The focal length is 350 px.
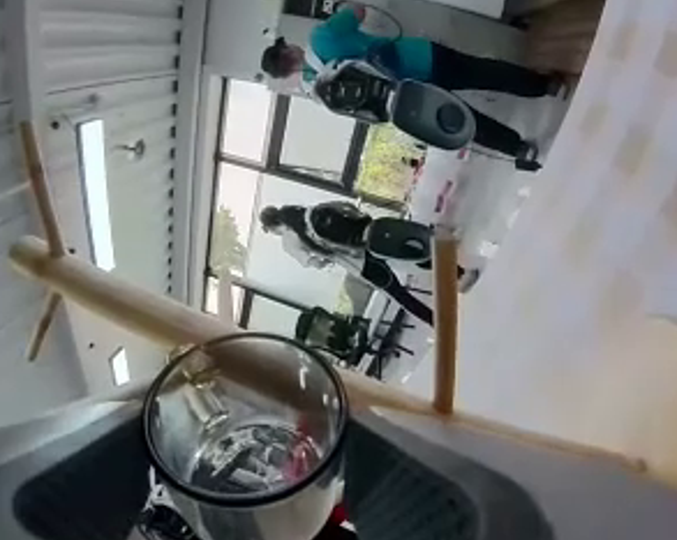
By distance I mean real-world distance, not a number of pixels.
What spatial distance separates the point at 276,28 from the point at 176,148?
1.753m

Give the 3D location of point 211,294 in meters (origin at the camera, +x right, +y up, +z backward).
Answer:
(-1.853, -0.379, -4.888)

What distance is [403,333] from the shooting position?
3.592 metres

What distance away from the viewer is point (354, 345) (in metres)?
4.038

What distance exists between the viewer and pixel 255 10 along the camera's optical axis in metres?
2.626

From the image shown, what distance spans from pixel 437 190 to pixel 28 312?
353.8 cm

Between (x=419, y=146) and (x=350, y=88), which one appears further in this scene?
(x=419, y=146)

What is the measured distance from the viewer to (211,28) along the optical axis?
2.743 meters

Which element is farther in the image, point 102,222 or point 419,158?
point 419,158

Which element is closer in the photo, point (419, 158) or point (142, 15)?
point (142, 15)

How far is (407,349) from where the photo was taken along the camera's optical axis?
11.404 ft

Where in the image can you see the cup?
[243, 458]

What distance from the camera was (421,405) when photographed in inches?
5.56

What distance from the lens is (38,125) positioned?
138.3 centimetres

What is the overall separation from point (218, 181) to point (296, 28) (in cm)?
215.1

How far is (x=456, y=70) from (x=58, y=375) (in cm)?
383.6

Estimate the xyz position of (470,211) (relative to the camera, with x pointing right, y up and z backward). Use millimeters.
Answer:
(1102, 473, -2892)

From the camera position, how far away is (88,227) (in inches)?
76.80
